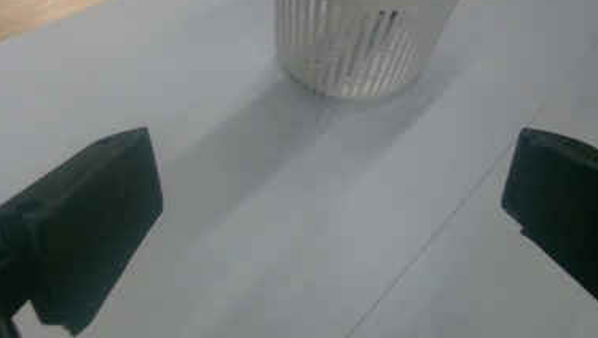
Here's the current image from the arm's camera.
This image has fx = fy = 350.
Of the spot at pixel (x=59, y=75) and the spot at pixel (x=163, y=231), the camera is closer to the spot at pixel (x=163, y=231).
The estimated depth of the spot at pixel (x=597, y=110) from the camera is 26.7 centimeters.
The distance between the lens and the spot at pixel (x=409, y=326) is 18.0 centimeters.
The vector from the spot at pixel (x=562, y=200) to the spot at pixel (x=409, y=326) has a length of 13.2 centimeters.
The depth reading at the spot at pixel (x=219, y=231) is 19.6 centimeters.
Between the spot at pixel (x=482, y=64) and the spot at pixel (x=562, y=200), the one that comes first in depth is the spot at pixel (x=562, y=200).
